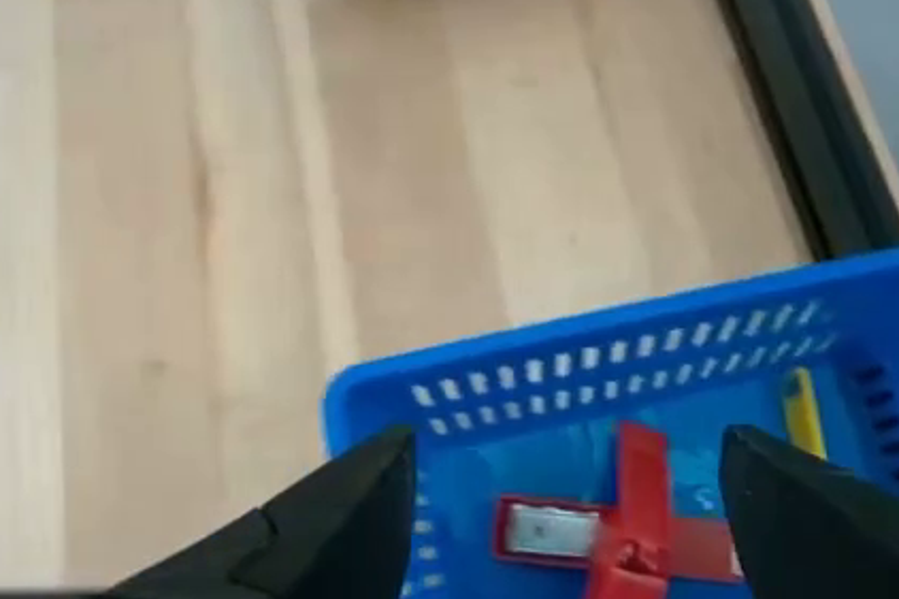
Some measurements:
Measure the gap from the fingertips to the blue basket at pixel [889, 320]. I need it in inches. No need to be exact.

It's 4 in.

